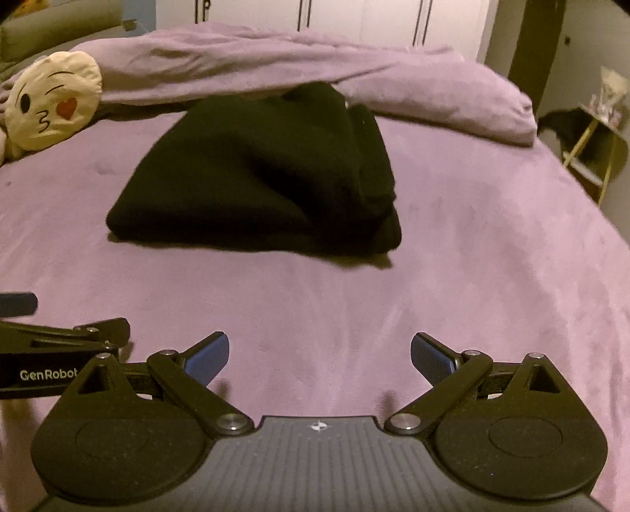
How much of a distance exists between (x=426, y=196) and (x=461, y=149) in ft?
0.756

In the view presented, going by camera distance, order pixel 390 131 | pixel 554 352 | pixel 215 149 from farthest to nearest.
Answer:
pixel 390 131, pixel 215 149, pixel 554 352

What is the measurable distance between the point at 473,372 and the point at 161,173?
0.923 feet

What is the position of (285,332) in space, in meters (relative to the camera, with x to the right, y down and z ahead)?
(-0.023, 0.045, 0.197)

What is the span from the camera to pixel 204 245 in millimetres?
251

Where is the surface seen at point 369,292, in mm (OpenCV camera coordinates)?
(40, 21, 229)

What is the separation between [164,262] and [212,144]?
122 mm

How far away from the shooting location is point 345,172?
9.38 inches

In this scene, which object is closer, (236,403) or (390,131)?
(236,403)

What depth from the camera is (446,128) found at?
0.547 meters

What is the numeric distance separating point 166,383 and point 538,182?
61.8cm

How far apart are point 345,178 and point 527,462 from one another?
23.0 cm

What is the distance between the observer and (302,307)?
21.4cm

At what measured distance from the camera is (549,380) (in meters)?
0.065

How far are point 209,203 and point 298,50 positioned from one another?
0.523 m

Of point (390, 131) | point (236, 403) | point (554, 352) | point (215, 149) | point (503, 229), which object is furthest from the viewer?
point (390, 131)

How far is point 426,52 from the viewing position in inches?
28.19

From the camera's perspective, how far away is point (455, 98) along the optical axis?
0.507 meters

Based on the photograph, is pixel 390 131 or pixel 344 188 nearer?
pixel 344 188

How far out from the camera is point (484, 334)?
20.6 cm

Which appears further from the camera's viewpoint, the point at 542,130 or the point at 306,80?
the point at 542,130

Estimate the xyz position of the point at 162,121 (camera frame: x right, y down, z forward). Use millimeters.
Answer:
(-322, -295, 492)

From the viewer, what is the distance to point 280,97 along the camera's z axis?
0.418 metres
